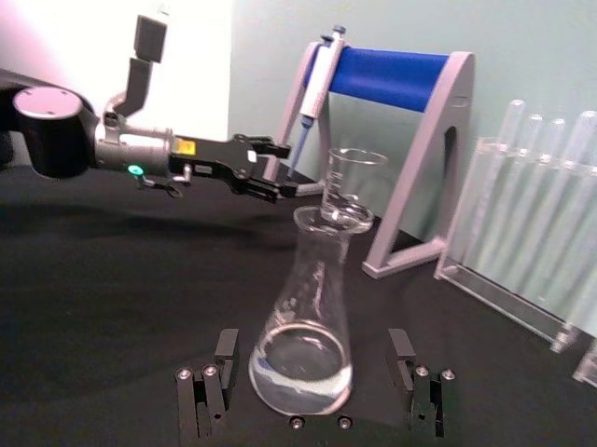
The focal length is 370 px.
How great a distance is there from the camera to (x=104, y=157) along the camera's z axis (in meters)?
0.384

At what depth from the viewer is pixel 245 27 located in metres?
0.958

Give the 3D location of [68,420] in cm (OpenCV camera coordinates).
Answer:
(-15.6, 13.5, 24.9)

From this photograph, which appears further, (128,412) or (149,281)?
(149,281)

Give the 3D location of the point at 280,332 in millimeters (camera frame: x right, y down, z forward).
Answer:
(-12, 79, 265)

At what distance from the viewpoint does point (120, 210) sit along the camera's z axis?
551mm

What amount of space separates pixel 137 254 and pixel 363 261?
29.0cm

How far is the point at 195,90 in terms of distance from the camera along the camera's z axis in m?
1.053

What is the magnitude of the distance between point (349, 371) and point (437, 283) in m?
0.238

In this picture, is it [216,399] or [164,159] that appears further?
[164,159]

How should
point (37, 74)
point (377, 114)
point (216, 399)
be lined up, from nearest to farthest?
1. point (216, 399)
2. point (377, 114)
3. point (37, 74)

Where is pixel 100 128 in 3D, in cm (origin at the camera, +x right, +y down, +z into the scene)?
(-20.3, -9.8, 37.7)

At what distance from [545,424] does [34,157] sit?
1.730 ft

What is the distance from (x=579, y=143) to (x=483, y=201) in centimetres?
11.2

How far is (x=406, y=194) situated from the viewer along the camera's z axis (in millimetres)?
434

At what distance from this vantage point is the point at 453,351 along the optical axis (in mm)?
355

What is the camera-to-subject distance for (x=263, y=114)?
95.3cm

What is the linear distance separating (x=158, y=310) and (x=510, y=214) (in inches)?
16.85

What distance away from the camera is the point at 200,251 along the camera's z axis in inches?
18.47

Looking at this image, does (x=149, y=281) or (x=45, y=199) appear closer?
(x=149, y=281)

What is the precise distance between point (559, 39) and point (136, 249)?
0.543m

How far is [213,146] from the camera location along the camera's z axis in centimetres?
43.0

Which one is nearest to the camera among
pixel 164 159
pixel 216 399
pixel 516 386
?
pixel 216 399
